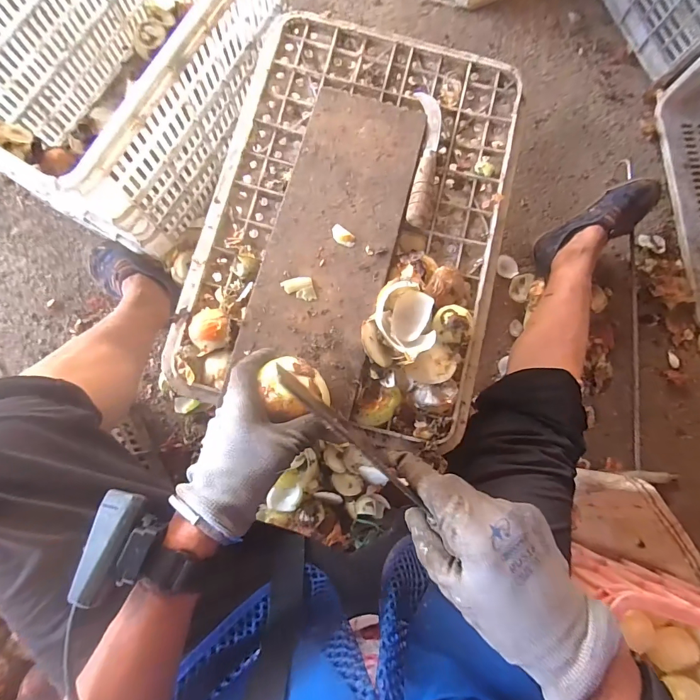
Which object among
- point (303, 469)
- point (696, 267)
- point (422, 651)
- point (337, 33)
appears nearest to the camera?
point (422, 651)

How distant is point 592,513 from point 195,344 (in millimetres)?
689

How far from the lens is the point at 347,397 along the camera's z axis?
39.6 centimetres

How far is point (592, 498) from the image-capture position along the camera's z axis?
64.0cm

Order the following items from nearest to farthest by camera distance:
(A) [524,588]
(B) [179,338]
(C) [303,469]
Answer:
(A) [524,588] < (B) [179,338] < (C) [303,469]

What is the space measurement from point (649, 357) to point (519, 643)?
2.254 ft

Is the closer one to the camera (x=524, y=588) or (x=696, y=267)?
(x=524, y=588)

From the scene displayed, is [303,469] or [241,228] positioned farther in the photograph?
[303,469]

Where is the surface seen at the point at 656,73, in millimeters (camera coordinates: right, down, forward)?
(618, -557, 760)

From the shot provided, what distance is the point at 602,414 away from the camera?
0.693 metres

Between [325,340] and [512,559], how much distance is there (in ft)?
0.824

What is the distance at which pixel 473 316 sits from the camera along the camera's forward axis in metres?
0.419

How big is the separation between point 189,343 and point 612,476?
27.15 inches

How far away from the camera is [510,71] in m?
0.469

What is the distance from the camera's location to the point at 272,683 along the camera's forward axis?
0.897 feet

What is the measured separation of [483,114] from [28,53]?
0.704 meters

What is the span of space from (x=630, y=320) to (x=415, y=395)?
54.2cm

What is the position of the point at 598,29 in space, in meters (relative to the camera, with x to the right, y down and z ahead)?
(0.523, -0.672, 0.791)

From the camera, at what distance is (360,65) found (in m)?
0.471

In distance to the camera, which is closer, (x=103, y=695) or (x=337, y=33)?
(x=103, y=695)

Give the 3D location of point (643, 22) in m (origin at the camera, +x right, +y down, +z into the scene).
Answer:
(0.578, -0.646, 0.743)

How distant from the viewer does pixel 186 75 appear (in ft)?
1.673

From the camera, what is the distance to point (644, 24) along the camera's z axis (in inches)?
29.29
